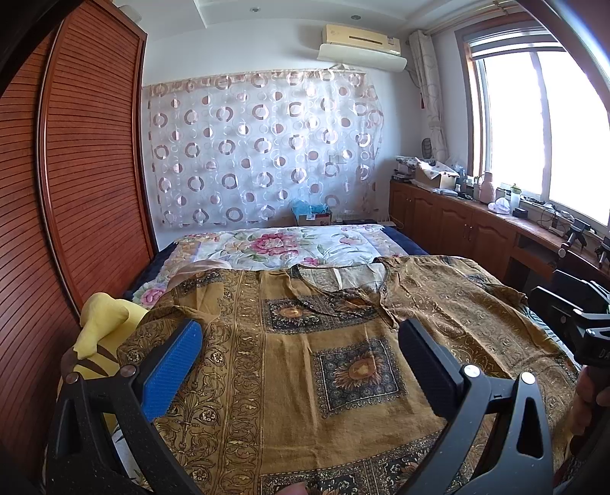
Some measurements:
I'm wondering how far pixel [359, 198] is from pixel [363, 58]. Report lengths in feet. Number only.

4.6

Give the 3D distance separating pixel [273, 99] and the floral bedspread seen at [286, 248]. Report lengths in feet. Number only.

4.6

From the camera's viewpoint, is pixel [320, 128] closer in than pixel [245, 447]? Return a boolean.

false

